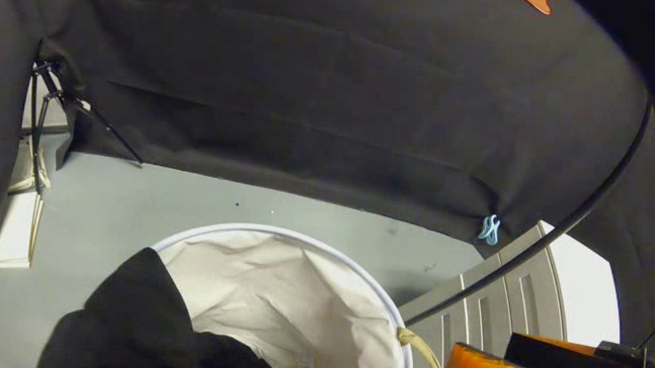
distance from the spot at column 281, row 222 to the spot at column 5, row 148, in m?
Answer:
Approx. 0.811 m
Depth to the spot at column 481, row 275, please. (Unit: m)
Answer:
Approx. 0.573 m
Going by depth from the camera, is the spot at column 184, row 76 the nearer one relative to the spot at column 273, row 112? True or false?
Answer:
True
